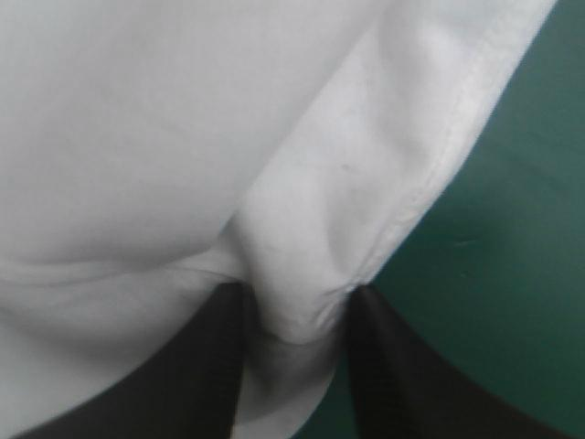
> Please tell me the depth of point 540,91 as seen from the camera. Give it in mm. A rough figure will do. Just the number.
103
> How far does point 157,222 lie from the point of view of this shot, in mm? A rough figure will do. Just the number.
112
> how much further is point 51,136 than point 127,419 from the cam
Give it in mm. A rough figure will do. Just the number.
45
